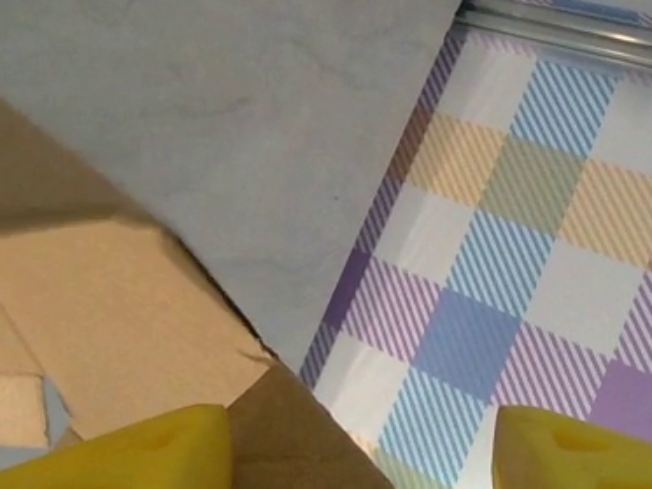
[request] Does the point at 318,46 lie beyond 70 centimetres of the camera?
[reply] no
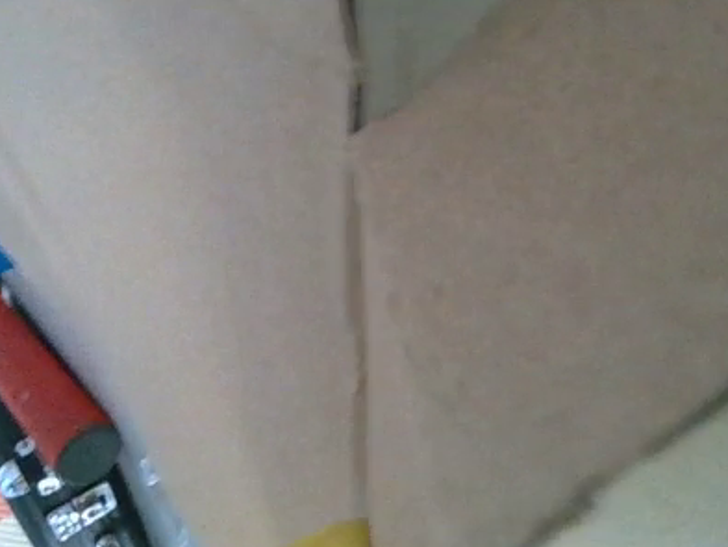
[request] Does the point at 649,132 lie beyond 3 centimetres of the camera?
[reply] yes
